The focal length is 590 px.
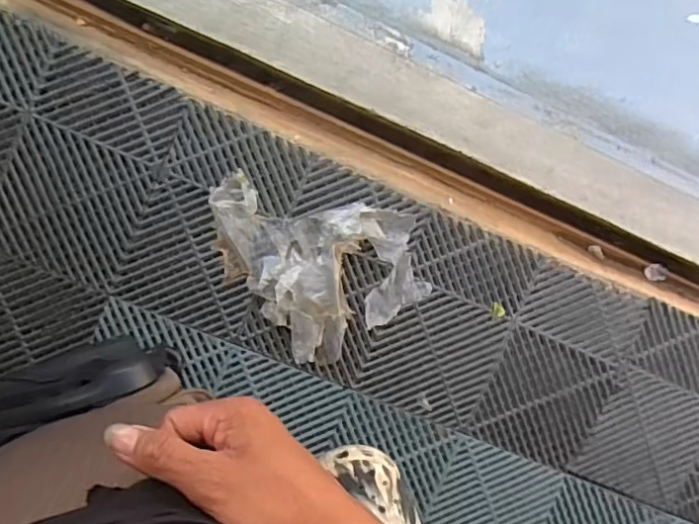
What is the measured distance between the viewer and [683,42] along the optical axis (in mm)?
988

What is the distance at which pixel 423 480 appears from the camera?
3.094 feet

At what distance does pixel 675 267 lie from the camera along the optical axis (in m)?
1.017

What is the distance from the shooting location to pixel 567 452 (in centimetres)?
98.2

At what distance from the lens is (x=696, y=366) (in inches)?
38.89

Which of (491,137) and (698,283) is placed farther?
(698,283)

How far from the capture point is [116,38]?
849 mm

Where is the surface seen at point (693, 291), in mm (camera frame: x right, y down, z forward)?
(587, 50, 1028)

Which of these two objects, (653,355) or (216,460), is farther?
(653,355)

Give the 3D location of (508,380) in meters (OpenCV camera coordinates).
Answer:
(0.255, 0.190, 0.953)

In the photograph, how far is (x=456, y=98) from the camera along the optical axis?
2.980ft

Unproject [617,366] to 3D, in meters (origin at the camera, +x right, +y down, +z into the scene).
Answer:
(0.431, 0.169, 0.965)

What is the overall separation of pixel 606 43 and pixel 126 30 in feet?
2.458

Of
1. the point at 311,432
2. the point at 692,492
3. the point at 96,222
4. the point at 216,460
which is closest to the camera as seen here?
the point at 216,460

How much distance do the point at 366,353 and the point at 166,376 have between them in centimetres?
35.7

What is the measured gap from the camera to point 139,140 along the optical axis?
83.5cm

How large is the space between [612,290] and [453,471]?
387mm

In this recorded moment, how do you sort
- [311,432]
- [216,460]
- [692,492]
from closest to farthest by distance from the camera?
[216,460]
[311,432]
[692,492]

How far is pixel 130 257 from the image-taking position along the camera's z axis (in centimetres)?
84.3

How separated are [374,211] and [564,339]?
14.75 inches

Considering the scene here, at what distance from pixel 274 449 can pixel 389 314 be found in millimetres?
608

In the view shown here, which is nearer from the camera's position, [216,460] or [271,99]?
[216,460]

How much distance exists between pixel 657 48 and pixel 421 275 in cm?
54.2
